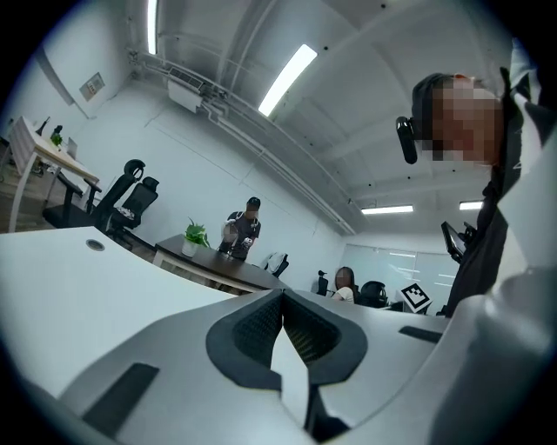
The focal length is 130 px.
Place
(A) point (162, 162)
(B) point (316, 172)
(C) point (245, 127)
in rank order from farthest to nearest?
1. (B) point (316, 172)
2. (C) point (245, 127)
3. (A) point (162, 162)

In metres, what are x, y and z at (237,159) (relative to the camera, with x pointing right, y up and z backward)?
(-0.974, 1.469, -2.745)

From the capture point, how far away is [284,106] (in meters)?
2.130

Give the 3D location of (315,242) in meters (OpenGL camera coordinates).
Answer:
(1.030, -0.530, -3.742)

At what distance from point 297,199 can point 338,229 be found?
1890 millimetres

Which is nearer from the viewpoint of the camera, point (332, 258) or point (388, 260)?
point (388, 260)

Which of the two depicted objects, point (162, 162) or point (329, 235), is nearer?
point (162, 162)

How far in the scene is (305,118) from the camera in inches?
92.50

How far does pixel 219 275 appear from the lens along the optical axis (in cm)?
77.7

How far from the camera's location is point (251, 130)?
2598mm

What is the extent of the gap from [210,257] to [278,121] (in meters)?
3.037

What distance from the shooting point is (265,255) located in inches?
119.09

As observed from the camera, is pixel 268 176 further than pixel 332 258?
No

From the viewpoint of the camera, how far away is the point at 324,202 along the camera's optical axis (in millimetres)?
3138

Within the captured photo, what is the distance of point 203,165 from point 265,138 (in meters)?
1.530

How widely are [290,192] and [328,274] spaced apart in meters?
2.833

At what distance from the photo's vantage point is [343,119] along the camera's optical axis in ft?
6.666

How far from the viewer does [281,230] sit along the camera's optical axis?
10.626ft

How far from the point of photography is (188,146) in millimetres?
2234

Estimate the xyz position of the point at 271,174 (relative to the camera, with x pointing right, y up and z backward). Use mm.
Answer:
(-221, 1234, -3143)

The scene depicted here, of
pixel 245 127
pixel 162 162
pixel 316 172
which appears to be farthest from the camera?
pixel 316 172

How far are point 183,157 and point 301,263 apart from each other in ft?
12.472

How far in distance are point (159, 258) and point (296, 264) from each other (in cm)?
315.6
